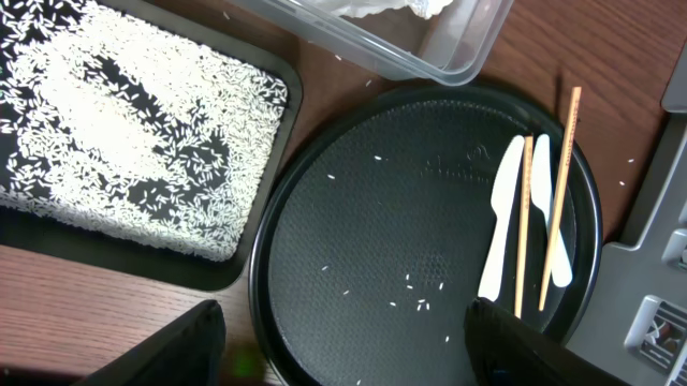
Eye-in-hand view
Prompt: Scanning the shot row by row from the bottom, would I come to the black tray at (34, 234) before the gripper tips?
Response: No.

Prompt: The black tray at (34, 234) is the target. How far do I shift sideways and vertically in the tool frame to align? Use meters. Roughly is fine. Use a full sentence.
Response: Aligning the claw with the black tray at (34, 234) in the end effector's frame takes 0.23 m to the left and 0.07 m down.

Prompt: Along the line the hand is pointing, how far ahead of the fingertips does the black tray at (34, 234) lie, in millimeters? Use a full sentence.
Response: Only counting the approach direction, the black tray at (34, 234) is forward of the fingertip plane by 145 mm.

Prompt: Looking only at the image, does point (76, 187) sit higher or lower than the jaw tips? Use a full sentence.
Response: Point (76, 187) is higher in the image.

